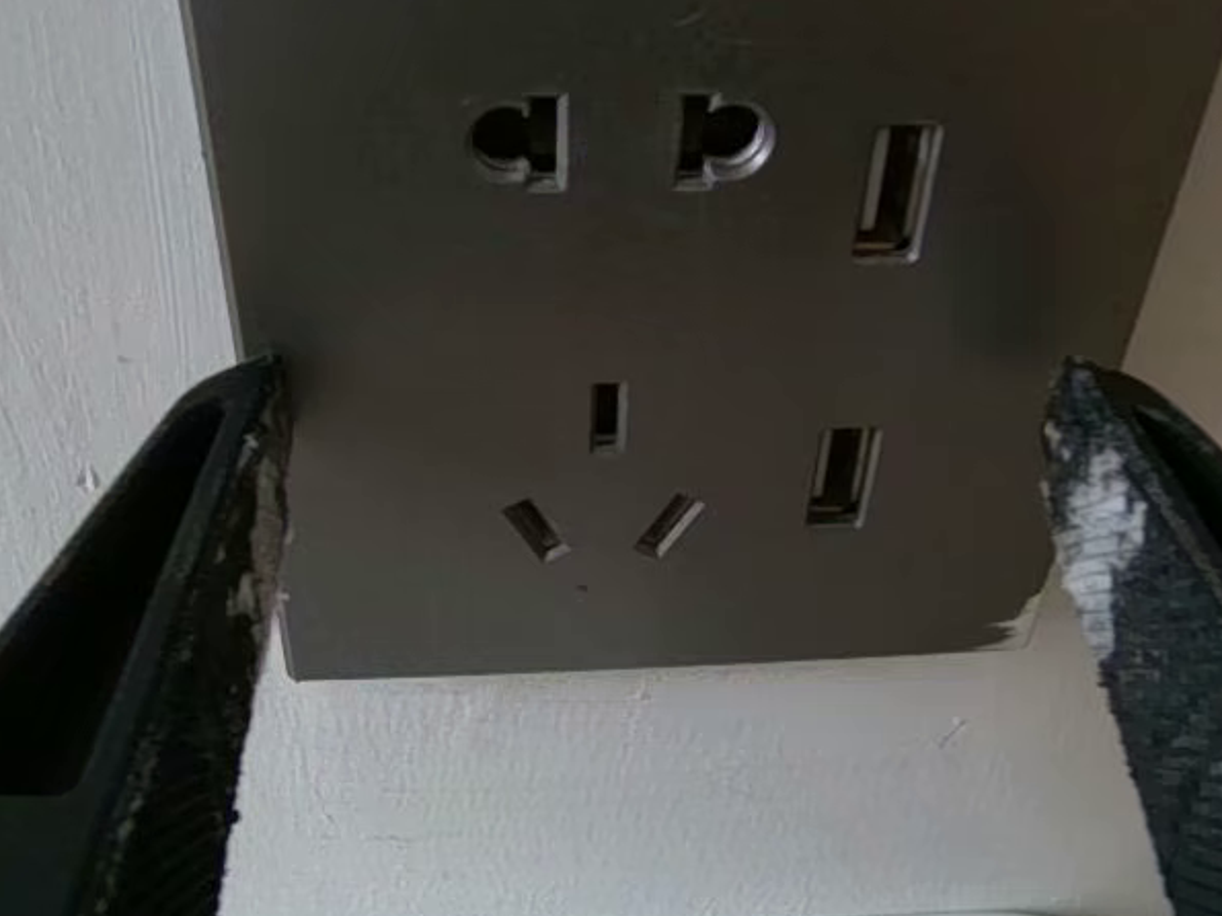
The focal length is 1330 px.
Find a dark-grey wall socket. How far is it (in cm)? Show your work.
Position in the image: (705, 122)
Edge pixels: (228, 263), (1152, 254)
Size in the image = √((1152 - 228)² + (263 - 254)²) = 924 px
Real size ≈ 8.5 cm
Depth = focal length · real size / size in the image = 1330 · 8.5 / 924 = 12.2 cm
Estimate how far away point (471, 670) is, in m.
0.155
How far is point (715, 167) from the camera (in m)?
0.117
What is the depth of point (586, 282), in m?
0.123
